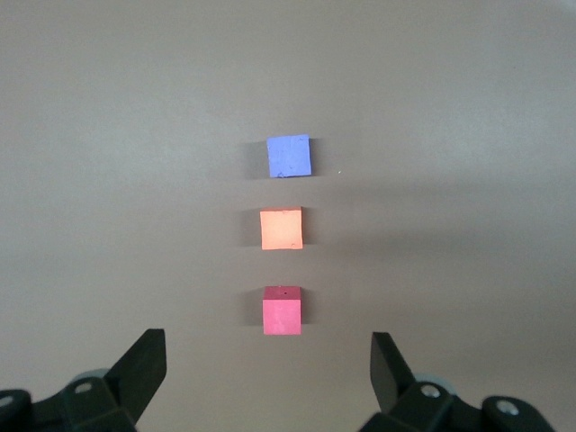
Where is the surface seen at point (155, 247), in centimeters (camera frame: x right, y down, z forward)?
(-23.3, 4.7, 59.7)

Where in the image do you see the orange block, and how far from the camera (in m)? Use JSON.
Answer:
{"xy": [281, 229], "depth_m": 0.531}

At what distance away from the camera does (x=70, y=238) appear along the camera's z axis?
0.594m

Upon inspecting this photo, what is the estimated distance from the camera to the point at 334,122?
56.7cm

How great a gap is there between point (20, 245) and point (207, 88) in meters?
0.420

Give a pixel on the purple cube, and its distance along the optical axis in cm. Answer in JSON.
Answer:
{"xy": [289, 157], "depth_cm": 51.8}

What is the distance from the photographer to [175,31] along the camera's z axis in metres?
0.545

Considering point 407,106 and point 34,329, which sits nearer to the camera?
point 407,106

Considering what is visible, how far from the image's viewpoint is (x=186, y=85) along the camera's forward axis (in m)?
0.558

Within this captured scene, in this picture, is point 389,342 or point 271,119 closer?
point 389,342

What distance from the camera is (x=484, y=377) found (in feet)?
2.077

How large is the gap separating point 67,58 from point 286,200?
415 mm

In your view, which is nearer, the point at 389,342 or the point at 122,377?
the point at 122,377

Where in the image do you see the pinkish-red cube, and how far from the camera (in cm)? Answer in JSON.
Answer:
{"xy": [282, 311], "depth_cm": 55.5}

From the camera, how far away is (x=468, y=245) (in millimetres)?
597

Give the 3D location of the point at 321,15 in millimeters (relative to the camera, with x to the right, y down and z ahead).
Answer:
(48, -320, 543)

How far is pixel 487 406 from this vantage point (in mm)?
98

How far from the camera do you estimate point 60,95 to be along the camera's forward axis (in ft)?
1.835

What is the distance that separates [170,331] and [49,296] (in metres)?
0.220

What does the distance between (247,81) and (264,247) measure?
0.267 m
